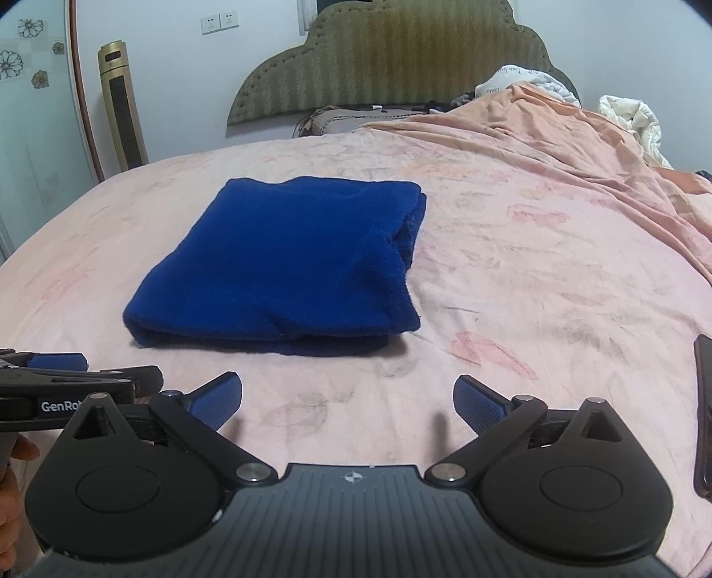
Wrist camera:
From the camera, how far is the spot at pixel x=240, y=116?
=> around 1286 mm
What depth does the camera see the spot at pixel x=615, y=215 at?
=> around 332 mm
Please tell me the depth of the spot at pixel x=189, y=436 as seen from the camera.
=> around 66 mm
Please tell me the depth of the spot at pixel x=390, y=26 as seen from the camera.
=> around 1153 mm
